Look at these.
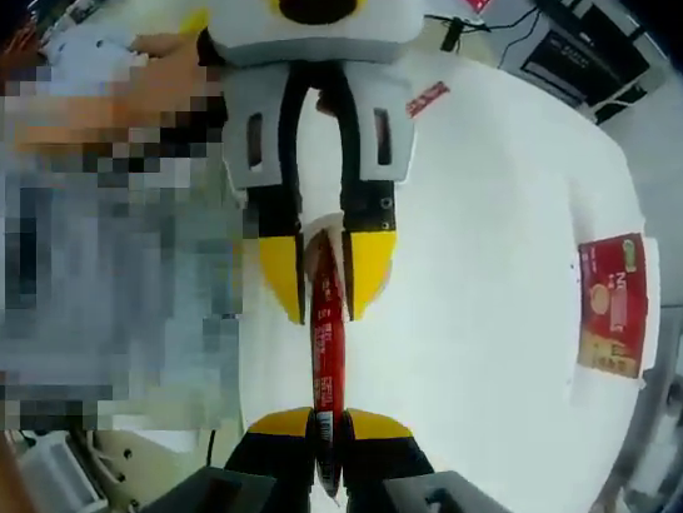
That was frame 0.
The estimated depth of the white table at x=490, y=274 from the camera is 13.9 inches.
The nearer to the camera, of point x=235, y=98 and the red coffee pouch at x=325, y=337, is point x=235, y=98.
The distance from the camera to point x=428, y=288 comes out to 13.6 inches.
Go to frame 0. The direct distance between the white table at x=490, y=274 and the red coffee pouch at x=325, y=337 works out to 13.1 inches.
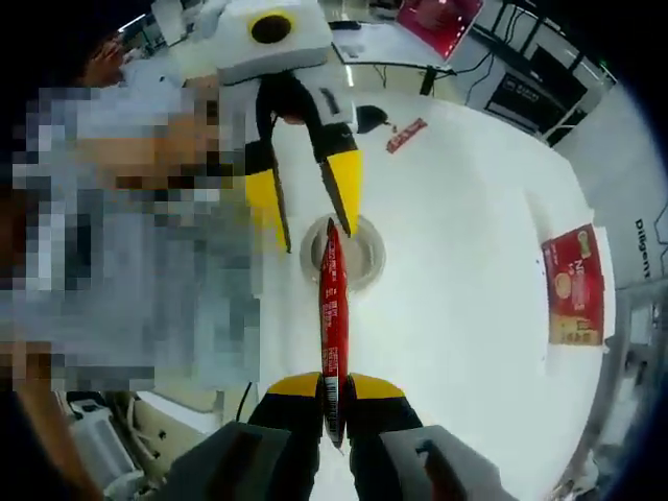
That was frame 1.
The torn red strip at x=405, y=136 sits 15.3 inches from the camera.
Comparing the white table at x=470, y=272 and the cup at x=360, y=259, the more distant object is the white table.
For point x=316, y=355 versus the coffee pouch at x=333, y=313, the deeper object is point x=316, y=355.
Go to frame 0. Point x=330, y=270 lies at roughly 5.3 inches from the camera.
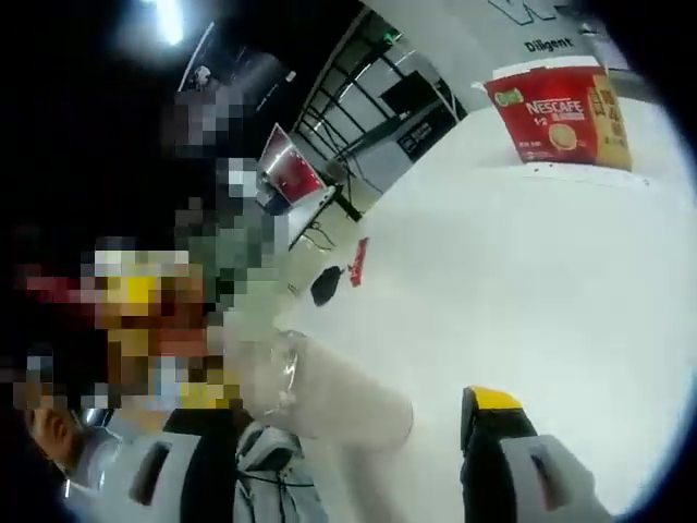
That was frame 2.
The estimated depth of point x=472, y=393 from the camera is 3.5 inches.
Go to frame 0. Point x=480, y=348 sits 13.3 inches from the camera.
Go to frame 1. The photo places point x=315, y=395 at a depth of 3.3 inches.
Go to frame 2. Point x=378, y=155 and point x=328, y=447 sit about 95.6 inches from each other.
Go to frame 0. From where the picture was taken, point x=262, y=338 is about 12.7 inches away.
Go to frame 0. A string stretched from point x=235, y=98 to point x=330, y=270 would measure 3.7 inches.
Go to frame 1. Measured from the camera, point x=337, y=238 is 5.5 inches away.
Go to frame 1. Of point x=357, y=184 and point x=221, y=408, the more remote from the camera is point x=221, y=408.
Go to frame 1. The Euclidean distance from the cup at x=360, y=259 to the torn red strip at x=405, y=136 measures 14.7 inches.
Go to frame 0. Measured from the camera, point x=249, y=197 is 4.2 inches away.
